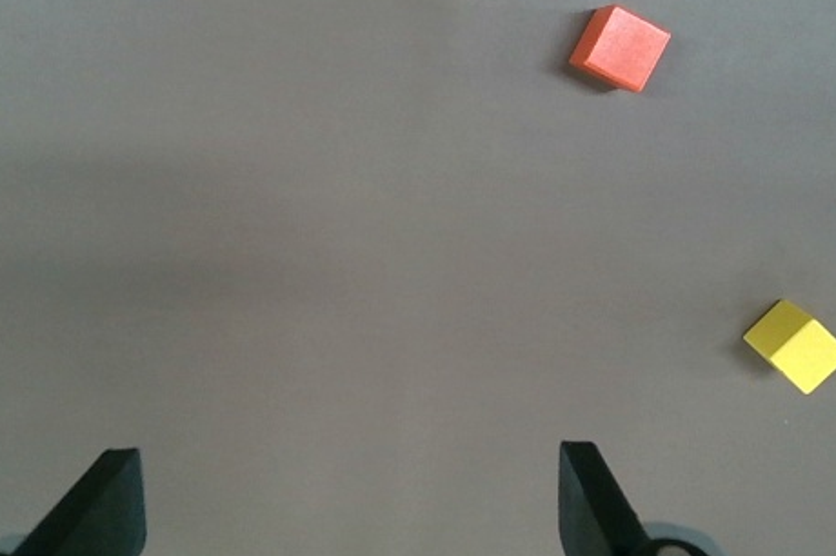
the red block left/right of gripper = right
TCP to the red block along tool axis (m) = 0.367
vertical aim offset for the red block, gripper frame (m; use signs: + is up) = +0.136
